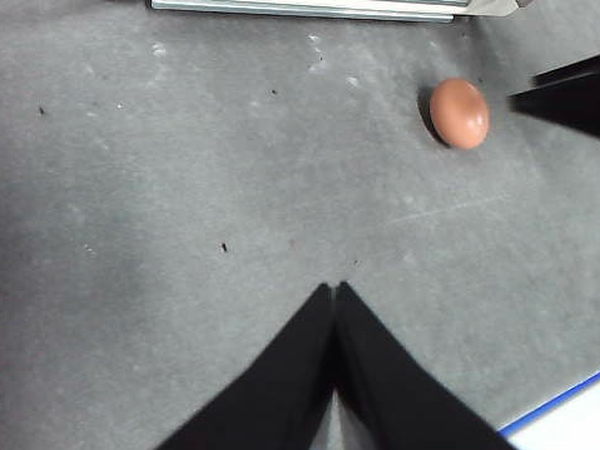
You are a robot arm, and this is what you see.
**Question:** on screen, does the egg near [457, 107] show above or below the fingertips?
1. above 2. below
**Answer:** 1

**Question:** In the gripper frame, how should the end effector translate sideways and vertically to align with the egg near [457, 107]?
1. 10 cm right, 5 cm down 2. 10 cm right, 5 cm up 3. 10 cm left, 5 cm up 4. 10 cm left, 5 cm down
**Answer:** 1

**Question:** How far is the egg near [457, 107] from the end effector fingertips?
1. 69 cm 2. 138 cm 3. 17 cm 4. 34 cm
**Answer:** 4

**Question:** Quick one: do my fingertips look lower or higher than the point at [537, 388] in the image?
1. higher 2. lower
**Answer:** 1

